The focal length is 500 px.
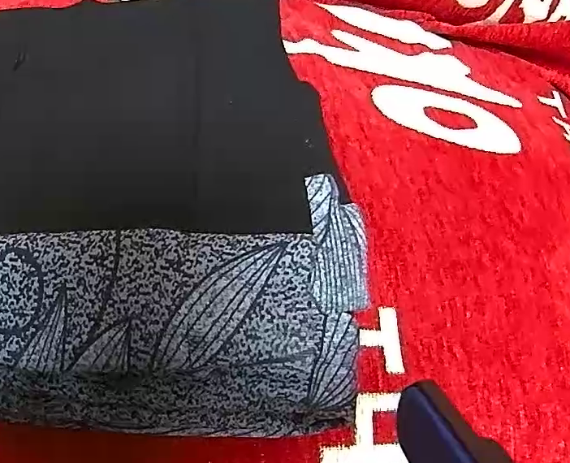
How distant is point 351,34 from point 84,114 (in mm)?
272

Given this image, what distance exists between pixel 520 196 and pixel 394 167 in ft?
0.322

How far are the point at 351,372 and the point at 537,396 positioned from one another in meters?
0.128

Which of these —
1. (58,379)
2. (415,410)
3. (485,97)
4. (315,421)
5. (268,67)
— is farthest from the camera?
(485,97)

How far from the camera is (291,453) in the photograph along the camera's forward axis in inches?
7.23

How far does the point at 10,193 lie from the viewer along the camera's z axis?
0.152 meters

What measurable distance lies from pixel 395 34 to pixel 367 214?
22.3cm

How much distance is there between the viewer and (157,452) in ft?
0.565

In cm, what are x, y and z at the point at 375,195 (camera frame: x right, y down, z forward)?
(5.0, -2.0, 27.4)

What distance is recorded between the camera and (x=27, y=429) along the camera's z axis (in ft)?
0.534

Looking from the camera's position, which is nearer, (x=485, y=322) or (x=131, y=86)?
(x=131, y=86)

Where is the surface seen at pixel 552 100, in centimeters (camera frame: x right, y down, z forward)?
(26.9, -12.6, 43.2)

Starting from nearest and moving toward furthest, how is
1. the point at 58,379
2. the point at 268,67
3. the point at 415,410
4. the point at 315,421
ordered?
the point at 415,410 < the point at 58,379 < the point at 315,421 < the point at 268,67

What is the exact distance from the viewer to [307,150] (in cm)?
19.4

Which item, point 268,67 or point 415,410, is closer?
point 415,410

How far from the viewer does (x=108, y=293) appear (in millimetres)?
140

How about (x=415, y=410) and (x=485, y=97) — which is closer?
(x=415, y=410)

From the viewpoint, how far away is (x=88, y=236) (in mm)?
148

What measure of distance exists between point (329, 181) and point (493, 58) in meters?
0.347

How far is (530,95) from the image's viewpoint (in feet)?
1.392

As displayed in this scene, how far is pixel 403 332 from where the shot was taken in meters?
0.225

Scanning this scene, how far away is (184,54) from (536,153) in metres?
0.282

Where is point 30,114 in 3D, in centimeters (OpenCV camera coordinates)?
(-9.9, -4.8, 17.6)
